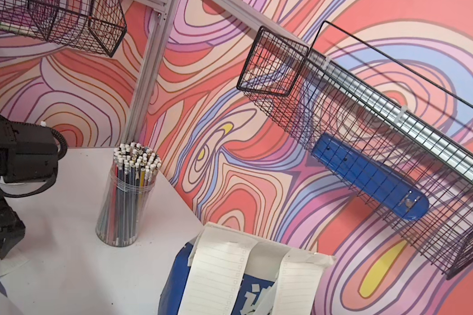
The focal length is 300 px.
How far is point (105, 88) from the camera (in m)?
0.810
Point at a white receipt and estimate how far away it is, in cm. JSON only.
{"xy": [222, 252], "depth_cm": 38.8}
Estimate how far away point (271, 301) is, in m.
0.441
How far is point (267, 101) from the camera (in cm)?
61.8
